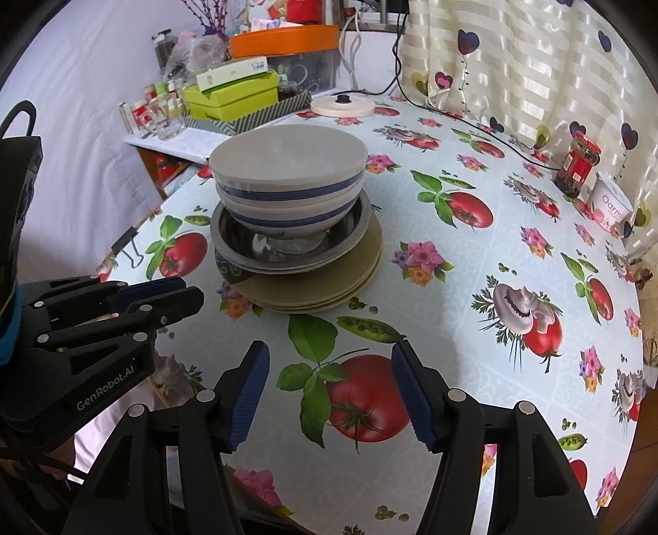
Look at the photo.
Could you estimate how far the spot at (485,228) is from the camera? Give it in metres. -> Roughly 0.257 m.
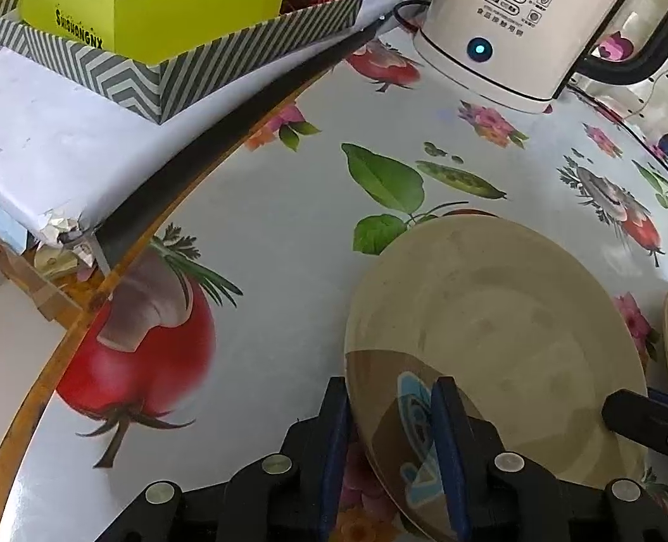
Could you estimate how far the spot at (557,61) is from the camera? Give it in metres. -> Roughly 0.247 m.
